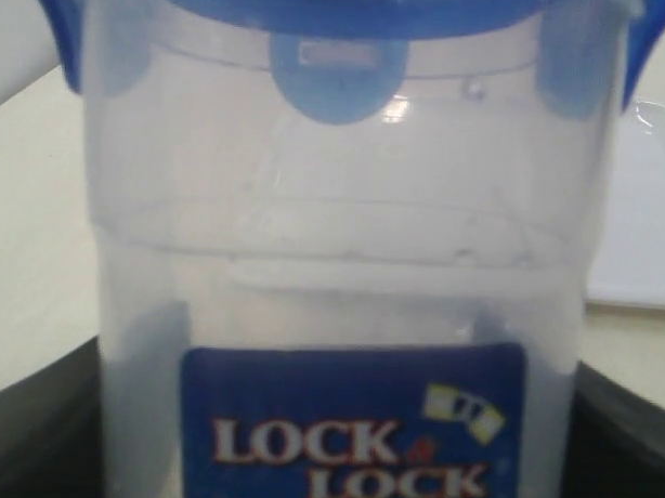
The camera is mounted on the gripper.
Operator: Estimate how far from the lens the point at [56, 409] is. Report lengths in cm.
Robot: roughly 7.3 cm
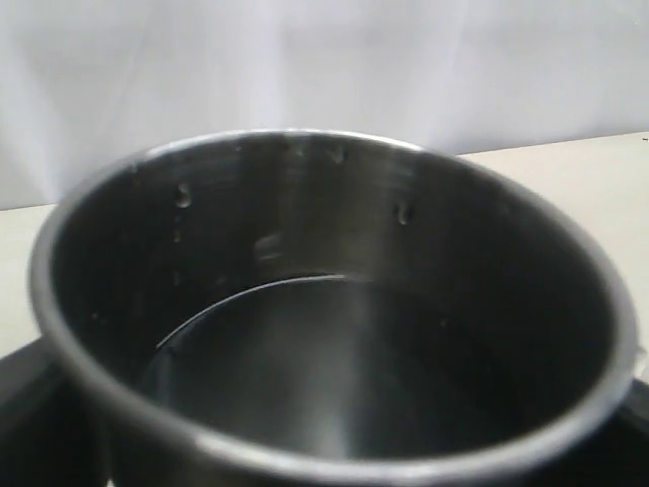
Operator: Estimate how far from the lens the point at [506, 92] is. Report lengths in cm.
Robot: roughly 52.8 cm
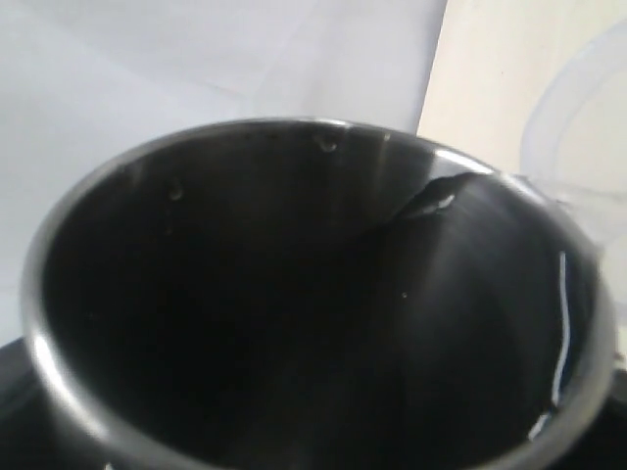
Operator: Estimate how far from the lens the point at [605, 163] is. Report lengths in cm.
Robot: roughly 30.3 cm
